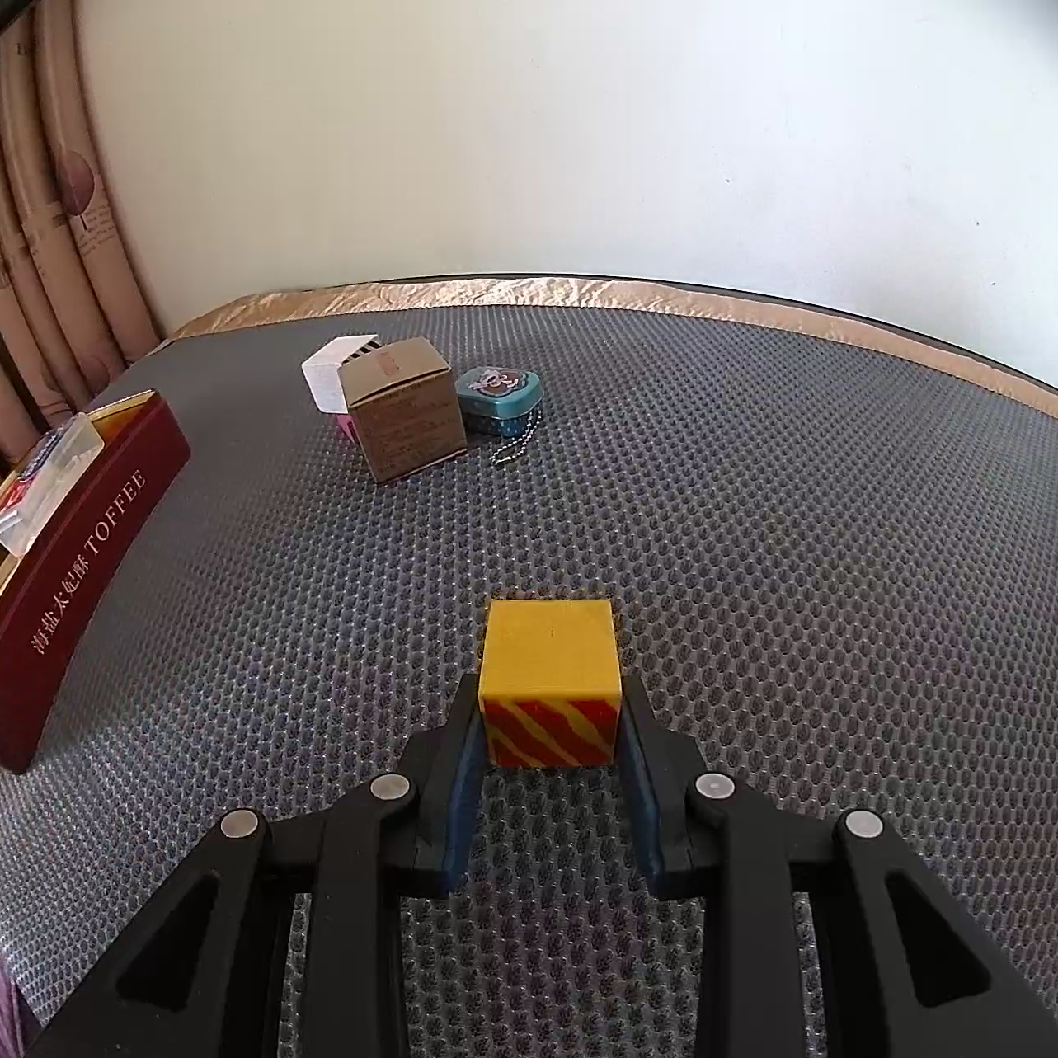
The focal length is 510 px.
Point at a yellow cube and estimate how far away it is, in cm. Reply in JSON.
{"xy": [550, 671], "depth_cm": 10.2}
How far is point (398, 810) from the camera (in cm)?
7.1
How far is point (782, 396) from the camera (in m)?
0.220
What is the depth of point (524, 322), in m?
0.307
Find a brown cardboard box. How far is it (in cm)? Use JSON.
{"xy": [398, 388], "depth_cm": 18.2}
